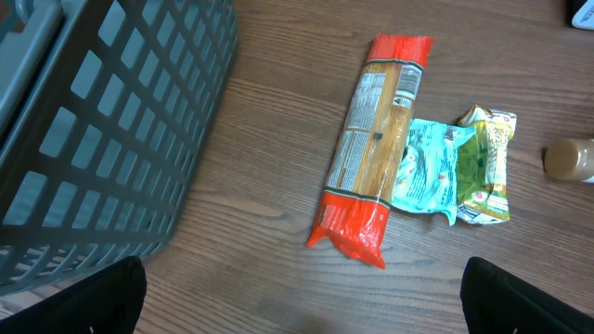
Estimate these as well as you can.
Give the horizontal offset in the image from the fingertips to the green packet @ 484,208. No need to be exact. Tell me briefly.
For the green packet @ 484,208: 8 inches to the right.
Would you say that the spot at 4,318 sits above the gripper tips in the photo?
No.
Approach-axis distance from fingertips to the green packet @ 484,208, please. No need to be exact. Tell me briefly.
About 8 inches along the axis.
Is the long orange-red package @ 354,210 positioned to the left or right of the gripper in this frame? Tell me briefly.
It's right for the long orange-red package.
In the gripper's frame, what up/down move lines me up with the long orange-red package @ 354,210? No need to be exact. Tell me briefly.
The gripper should go 4 inches down.
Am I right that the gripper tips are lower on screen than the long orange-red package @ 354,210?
Yes.
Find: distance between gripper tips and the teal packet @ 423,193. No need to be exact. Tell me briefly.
I'd put it at 11 inches.
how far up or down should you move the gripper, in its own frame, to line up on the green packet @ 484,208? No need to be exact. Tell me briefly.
Shift 4 inches down.
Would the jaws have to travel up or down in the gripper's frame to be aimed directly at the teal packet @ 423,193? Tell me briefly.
You'd move down.
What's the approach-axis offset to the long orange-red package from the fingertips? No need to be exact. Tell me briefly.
Roughly 8 inches.
